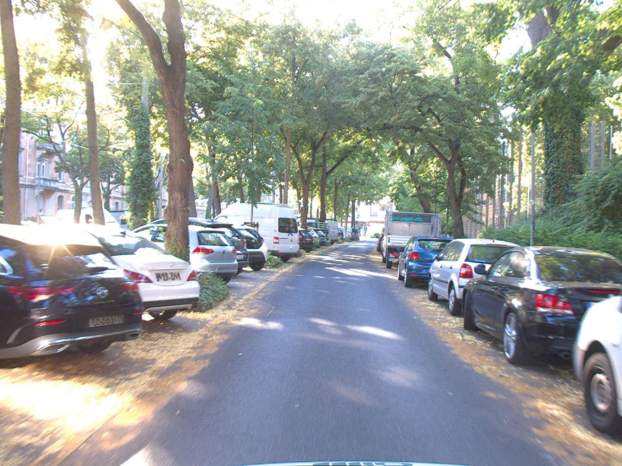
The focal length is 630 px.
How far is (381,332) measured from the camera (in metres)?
9.64

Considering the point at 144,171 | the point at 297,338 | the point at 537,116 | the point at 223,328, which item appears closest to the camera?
the point at 297,338

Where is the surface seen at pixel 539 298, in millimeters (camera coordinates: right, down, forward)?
(2632, 719, 7160)

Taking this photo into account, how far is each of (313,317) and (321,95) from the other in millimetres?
26502

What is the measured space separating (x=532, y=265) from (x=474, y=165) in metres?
27.9

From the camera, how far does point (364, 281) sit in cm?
1902

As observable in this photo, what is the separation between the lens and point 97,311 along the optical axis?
6567mm

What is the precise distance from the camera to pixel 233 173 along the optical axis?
24.3m

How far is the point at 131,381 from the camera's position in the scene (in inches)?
259

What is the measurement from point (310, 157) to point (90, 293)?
148 feet

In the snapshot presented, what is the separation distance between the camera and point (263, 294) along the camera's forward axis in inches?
598

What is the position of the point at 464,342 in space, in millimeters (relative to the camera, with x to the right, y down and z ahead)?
(2215, 1508, 8981)

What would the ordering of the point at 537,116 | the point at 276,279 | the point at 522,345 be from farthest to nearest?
the point at 276,279 > the point at 537,116 > the point at 522,345

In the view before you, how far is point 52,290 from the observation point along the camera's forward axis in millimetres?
6231

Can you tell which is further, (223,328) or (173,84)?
(173,84)

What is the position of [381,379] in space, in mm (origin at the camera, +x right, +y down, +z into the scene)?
(753, 1485, 6670)

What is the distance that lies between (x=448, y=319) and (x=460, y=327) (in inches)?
39.5

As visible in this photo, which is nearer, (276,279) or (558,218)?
(558,218)

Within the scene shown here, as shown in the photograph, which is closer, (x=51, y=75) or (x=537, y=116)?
(x=537, y=116)

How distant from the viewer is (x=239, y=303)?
44.3 ft

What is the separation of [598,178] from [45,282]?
14.5 meters

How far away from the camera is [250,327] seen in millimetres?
10067

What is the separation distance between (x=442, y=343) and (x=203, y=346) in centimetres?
334
